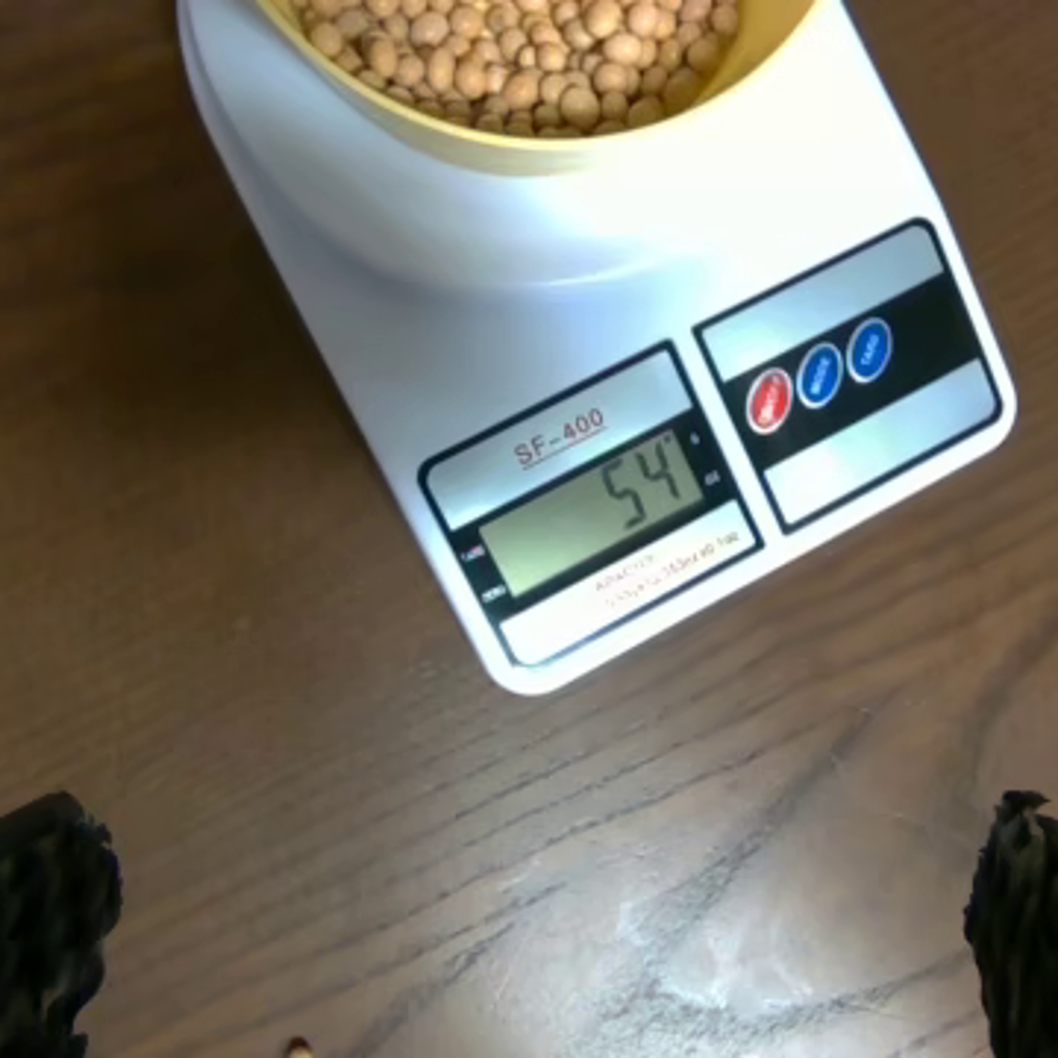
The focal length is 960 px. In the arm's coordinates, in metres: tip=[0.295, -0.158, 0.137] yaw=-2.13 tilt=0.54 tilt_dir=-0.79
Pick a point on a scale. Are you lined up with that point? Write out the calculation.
Scale: at (662, 354)
Where the gripper would land: (474, 706)
Gap right in the picture ≈ 0.040 m
Gap up in the picture ≈ 0.084 m
Picture right, in the arm's axes = (cos(yaw), sin(yaw)) = (cos(-2.13), sin(-2.13)) = (-0.531, -0.848)
Picture up, in the arm's axes = (-sin(yaw), cos(yaw)) = (0.848, -0.531)
Move = gap right · picture right + gap up · picture up = 0.040 · (-0.531, -0.848) + 0.084 · (0.848, -0.531) = (0.050, -0.079) m
New position = tip + move = (0.295, -0.158) + (0.050, -0.079) = (0.345, -0.237) m
Distance to move = √(0.050² + (-0.079)²) = 0.093 m
Lined up (within 0.02 m)? 0.093 ≥ 0.02, so no
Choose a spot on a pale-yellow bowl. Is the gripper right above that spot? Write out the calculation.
Pale-yellow bowl: at (501, 160)
Where the gripper would land: (474, 706)
Gap right in the picture ≈ 0.000 m
Gap up in the picture ≈ 0.112 m
Picture right, in the arm's axes = (cos(yaw), sin(yaw)) = (cos(-2.13), sin(-2.13)) = (-0.531, -0.848)
Picture up, in the arm's axes = (-sin(yaw), cos(yaw)) = (0.848, -0.531)
Move = gap right · picture right + gap up · picture up = 0.000 · (-0.531, -0.848) + 0.112 · (0.848, -0.531) = (0.095, -0.059) m
New position = tip + move = (0.295, -0.158) + (0.095, -0.059) = (0.390, -0.217) m
Distance to move = √(0.095² + (-0.059)²) = 0.112 m
Lined up (within 0.02 m)? 0.112 ≥ 0.02, so no
